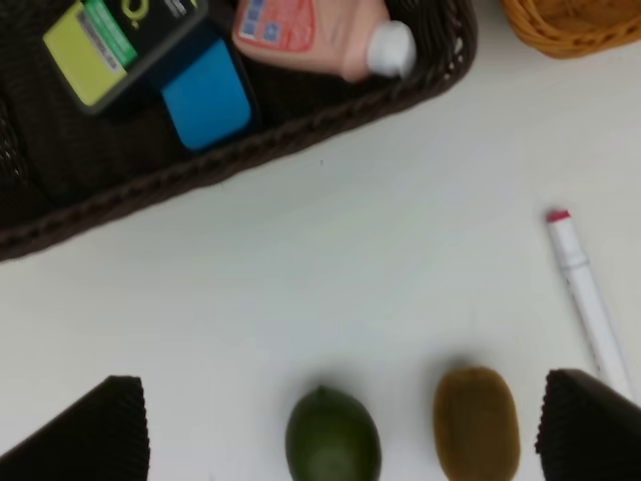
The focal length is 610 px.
Estimate the left/right move needed to align the gripper with the bottle @ (348, 39). (in centimeters) Answer in JSON. Count right as positive. -> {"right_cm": 0.9}
How far forward until the jaws are level with the green fruit @ (333, 445), in centimeters? Answer in JSON. -> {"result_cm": 16.8}
How far is it, along the gripper's heading, from the fingertips to the brown kiwi @ (475, 411), in centimeters? Answer in JSON. -> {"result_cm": 18.9}
